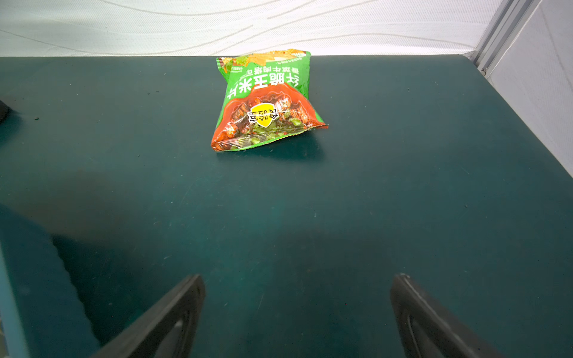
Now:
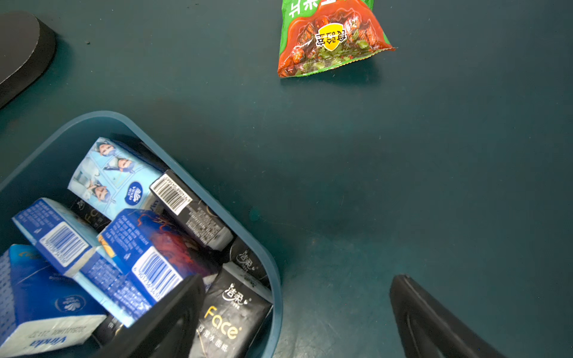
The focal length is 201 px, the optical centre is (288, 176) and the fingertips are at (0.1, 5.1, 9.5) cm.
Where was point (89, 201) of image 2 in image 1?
out of view
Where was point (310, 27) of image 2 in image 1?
[243, 106]
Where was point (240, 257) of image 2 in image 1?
out of view
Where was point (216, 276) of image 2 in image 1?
out of view
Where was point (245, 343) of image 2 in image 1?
out of view
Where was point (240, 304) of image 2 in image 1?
out of view
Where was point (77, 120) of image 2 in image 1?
out of view
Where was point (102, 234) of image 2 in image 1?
out of view
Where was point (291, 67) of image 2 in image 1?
[225, 141]
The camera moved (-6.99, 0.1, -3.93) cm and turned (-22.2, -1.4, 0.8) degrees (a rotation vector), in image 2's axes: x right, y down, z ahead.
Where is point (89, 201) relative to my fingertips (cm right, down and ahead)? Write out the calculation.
Match in image 1: out of view, so can't triangulate
Depth ≈ 17.5 cm
Right of the camera = (x - centre x) × depth / focal length = (89 - 288) × 17.5 / 201 = -17.3 cm
Down from the camera = (y - centre y) × depth / focal length = (201 - 176) × 17.5 / 201 = 2.2 cm
From the fingertips = (right, down, depth) - fingertips = (-17.3, 2.2, 17.5) - (0.1, 5.1, 9.5) = (-17.4, -2.9, 8.0) cm
Between the fingers? no
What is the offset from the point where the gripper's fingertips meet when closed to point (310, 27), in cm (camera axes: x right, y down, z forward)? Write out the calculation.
Match in image 1: (243, 106)
Lens distortion: small
With the camera's turn undone = (243, 106) rotated by (22.2, 1.4, -0.8) degrees = (235, 1)
Disparity in x = 235 - 310 = -75 px
Pixels from centre = 235 - 288 = -53 px
Depth = (focal length × move right - pixels from centre × move ahead) / disparity = (201 × (-6.99) - (-53) × (-3.93)) / (-75) = (-1404.99 - 208.29) / (-75) = -1613.28 / (-75) = 21.5 cm
Right of the camera ≈ 2.3 cm
Down from the camera ≈ -14.8 cm
From the fingertips = (right, down, depth) - fingertips = (2.3, -14.8, 21.5) - (0.1, 5.1, 9.5) = (2.2, -19.9, 12.0) cm
Between the fingers? no
